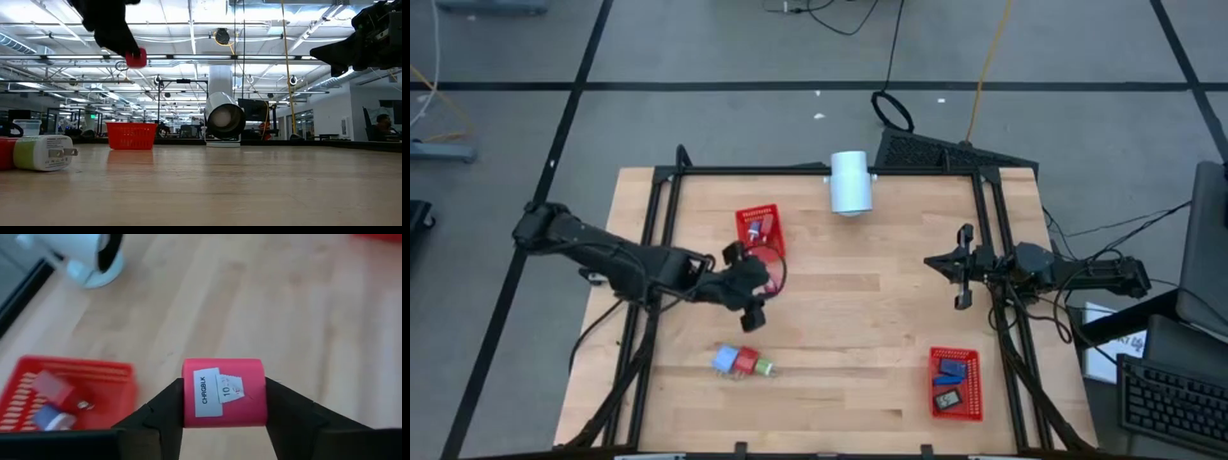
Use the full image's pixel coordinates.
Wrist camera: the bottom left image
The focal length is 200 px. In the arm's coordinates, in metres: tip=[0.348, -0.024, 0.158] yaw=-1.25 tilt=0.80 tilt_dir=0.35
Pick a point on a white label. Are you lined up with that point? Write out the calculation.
White label: at (222, 391)
Going straight down, the gripper lands at: (221, 384)
Gap right in the image ≈ -0.001 m
Gap up in the image ≈ -0.008 m
Image right, in the arm's axes = (cos(yaw), sin(yaw)) = (cos(-1.25), sin(-1.25)) = (0.315, -0.949)
Image up, in the arm's axes = (-sin(yaw), cos(yaw)) = (0.949, 0.315)
Move = gap right × image right + gap up × image up = -0.001 × (0.315, -0.949) + (-0.008) × (0.949, 0.315) = (-0.008, -0.002) m
Goal = tip + move = (0.348, -0.024) + (-0.008, -0.002) = (0.340, -0.026) m
Distance to move = √((-0.008)² + (-0.002)²) = 0.008 m
Lined up (within 0.02 m)? 0.008 < 0.02, so yes
